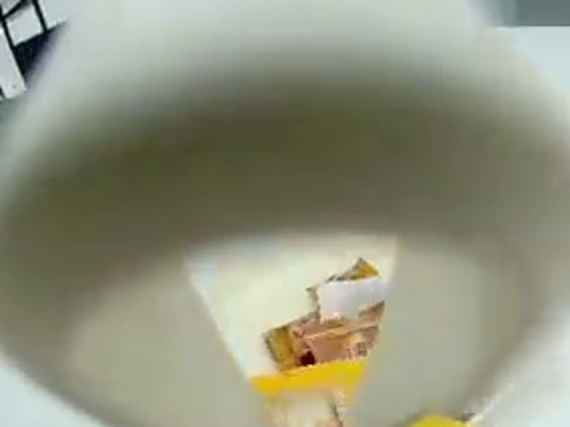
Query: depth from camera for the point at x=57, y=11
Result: The range from the camera to the point at x=57, y=11 is 3646mm.
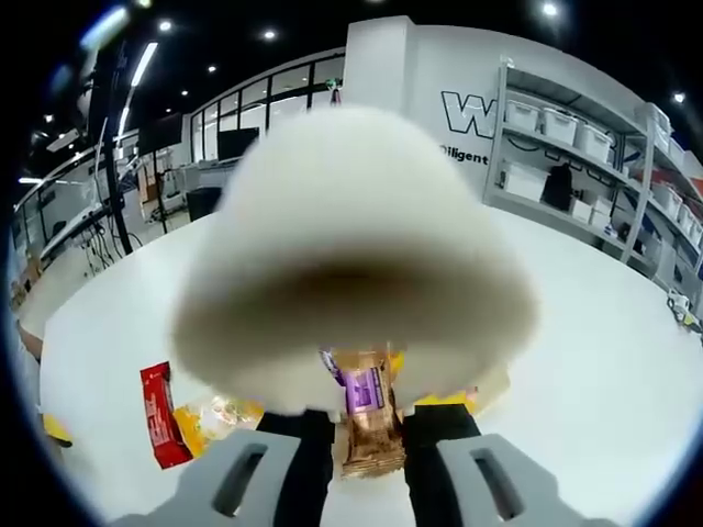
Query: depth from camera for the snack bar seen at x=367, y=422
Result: The range from the camera to the snack bar seen at x=367, y=422 is 68mm.
